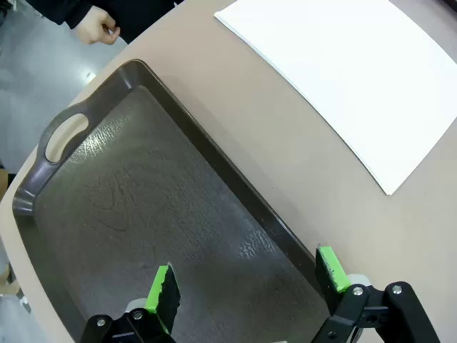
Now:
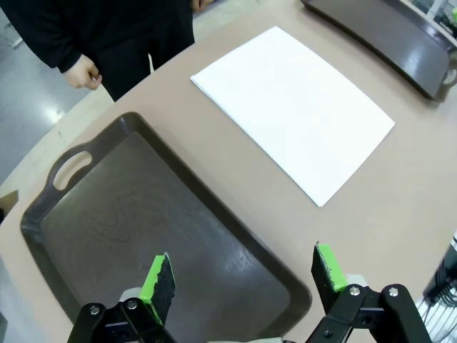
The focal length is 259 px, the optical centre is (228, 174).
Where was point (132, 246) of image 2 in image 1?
[131, 237]
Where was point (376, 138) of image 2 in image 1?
out of view
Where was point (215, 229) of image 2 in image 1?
[241, 221]
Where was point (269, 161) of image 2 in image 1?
[322, 126]
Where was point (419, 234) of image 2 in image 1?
out of view
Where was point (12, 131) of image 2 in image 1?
[42, 97]
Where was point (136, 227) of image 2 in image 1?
[137, 212]
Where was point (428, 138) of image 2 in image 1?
out of view
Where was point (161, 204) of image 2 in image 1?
[170, 181]
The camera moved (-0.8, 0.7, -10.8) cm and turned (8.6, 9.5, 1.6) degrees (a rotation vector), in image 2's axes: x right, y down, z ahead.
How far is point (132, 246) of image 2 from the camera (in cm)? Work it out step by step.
In image 1: (131, 237)
Lens distortion: too large to triangulate
Estimated depth ≈ 33.2 cm
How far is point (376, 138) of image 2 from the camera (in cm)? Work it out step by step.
In image 1: out of view, so can't triangulate
Estimated depth ≈ 37.9 cm
